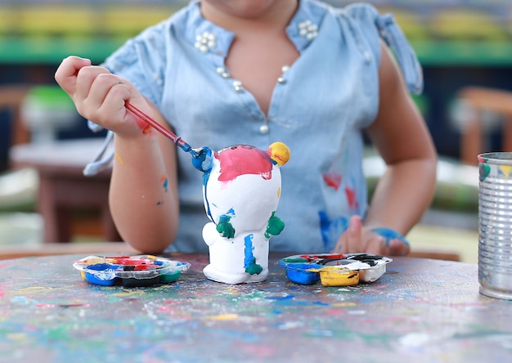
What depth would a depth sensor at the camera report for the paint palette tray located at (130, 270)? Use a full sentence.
Seen from the camera, the paint palette tray located at (130, 270) lies at a depth of 0.995 m.
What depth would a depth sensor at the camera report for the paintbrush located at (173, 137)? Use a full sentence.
Seen from the camera, the paintbrush located at (173, 137) lies at a depth of 0.999 m.
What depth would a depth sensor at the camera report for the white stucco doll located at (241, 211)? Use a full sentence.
Seen from the camera, the white stucco doll located at (241, 211) lies at a depth of 0.976 m.
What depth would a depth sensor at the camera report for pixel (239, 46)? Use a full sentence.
Seen from the camera, pixel (239, 46) lies at a depth of 1.288 m.
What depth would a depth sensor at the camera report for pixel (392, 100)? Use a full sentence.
Seen from the camera, pixel (392, 100) lies at a depth of 1.373 m.
